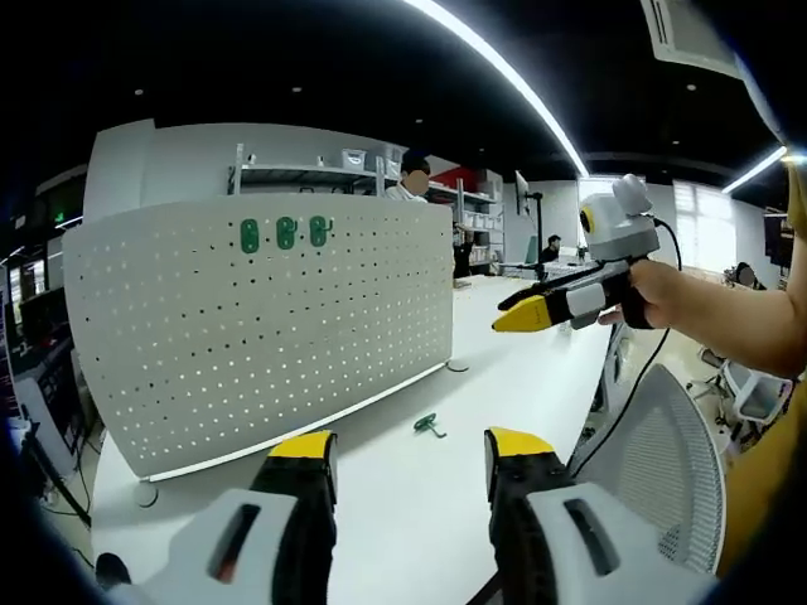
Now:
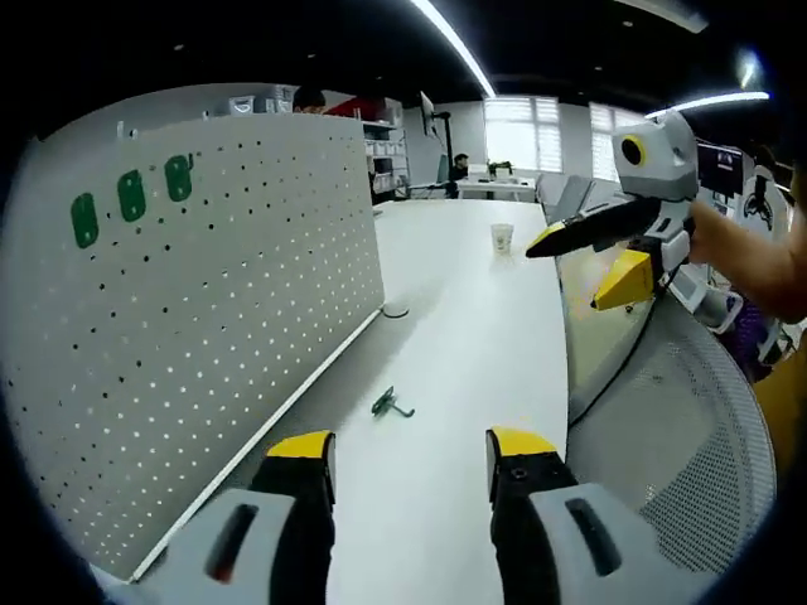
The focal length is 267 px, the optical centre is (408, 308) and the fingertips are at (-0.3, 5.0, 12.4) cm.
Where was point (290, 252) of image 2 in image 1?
[385, 301]
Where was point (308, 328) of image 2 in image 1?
[384, 359]
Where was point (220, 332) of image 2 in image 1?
[309, 343]
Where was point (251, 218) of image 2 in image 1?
[362, 270]
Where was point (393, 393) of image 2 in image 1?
[435, 419]
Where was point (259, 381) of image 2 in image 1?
[324, 388]
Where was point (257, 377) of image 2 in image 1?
[325, 385]
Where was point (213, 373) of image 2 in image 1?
[294, 369]
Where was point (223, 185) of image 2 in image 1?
[347, 244]
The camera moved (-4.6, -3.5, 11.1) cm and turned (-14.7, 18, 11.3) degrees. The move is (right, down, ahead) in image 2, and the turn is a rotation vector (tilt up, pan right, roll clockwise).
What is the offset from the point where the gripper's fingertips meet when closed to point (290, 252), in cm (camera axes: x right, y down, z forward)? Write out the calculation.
Match in image 1: (385, 301)
Lens distortion: too large to triangulate
Depth by eye ≈ 30.3 cm
Right of the camera ≈ -14.6 cm
Down from the camera ≈ -6.9 cm
Offset = (right, down, depth) - fingertips = (-14.6, -6.9, 30.3) - (-0.3, 5.0, 12.4) = (-14.3, -11.9, 17.9) cm
Between the fingers? no
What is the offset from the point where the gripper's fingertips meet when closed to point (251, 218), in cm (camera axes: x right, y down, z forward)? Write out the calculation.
Match in image 1: (362, 270)
Lens distortion: too large to triangulate
Depth by eye ≈ 24.1 cm
Right of the camera ≈ -17.0 cm
Down from the camera ≈ -9.7 cm
Offset = (right, down, depth) - fingertips = (-17.0, -9.7, 24.1) - (-0.3, 5.0, 12.4) = (-16.7, -14.7, 11.7) cm
Between the fingers? no
